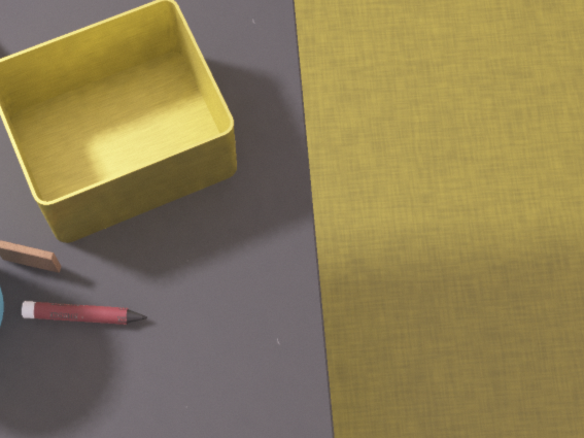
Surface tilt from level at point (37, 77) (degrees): 90 degrees
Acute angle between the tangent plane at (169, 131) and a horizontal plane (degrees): 0 degrees
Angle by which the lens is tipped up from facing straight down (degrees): 22 degrees
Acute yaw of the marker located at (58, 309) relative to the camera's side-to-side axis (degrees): 4 degrees
